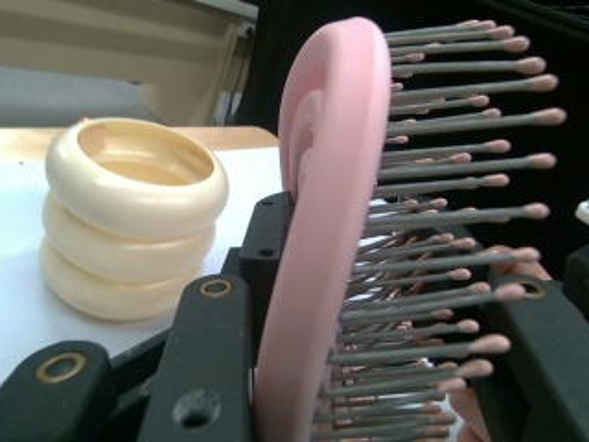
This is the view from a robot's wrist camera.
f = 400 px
nearer the camera, the spot at 83,129 or the spot at 118,61: the spot at 83,129
nearer the camera, the spot at 127,21 or the spot at 230,242: the spot at 230,242
nearer the camera, the spot at 179,290 or the spot at 107,56: the spot at 179,290
